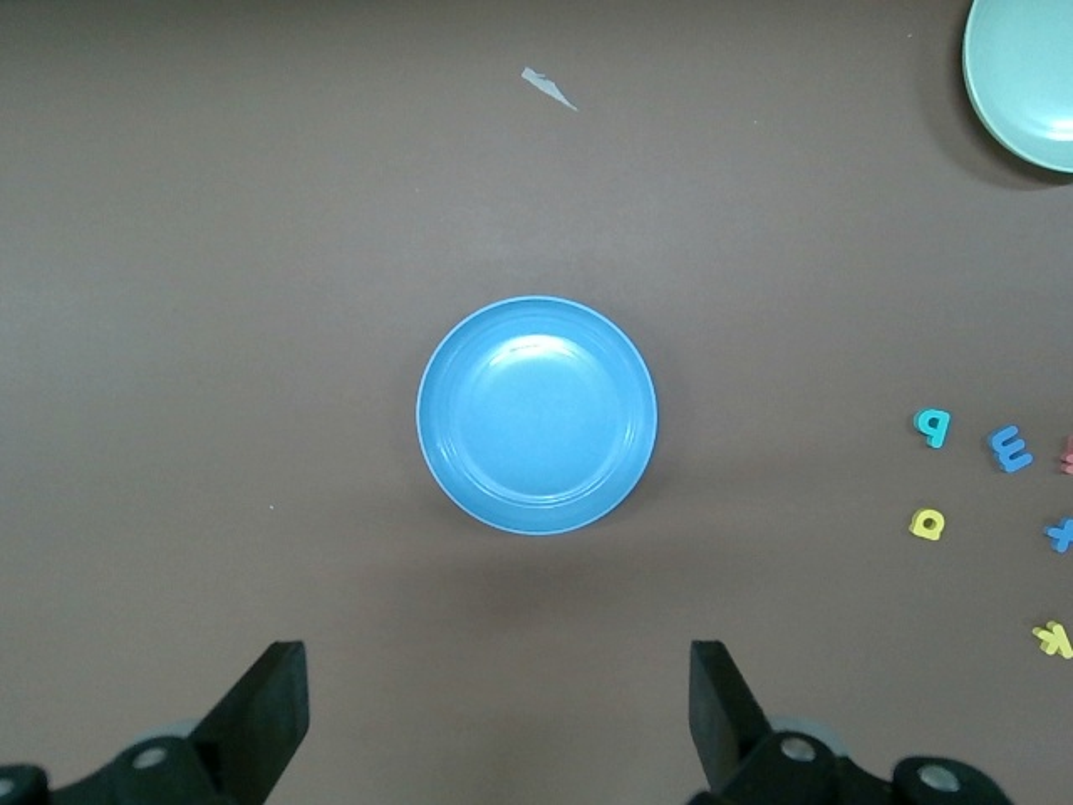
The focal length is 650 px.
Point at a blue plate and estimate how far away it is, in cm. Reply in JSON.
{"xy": [533, 394], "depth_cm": 55.5}
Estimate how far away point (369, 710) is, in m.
0.59
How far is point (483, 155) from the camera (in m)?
0.54
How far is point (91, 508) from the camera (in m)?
0.58
